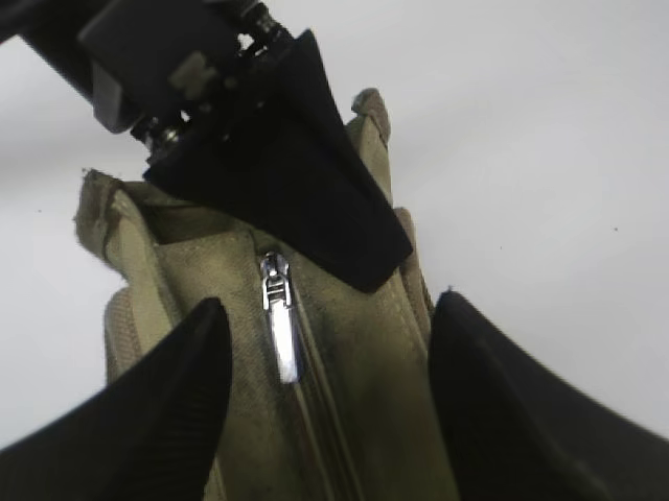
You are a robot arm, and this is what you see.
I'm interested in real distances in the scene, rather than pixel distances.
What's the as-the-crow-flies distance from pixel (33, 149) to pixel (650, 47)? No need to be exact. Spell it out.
Twenty-one inches.
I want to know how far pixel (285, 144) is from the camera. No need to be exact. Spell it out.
Six inches.
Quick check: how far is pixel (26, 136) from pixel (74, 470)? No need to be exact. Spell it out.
Seventeen inches.
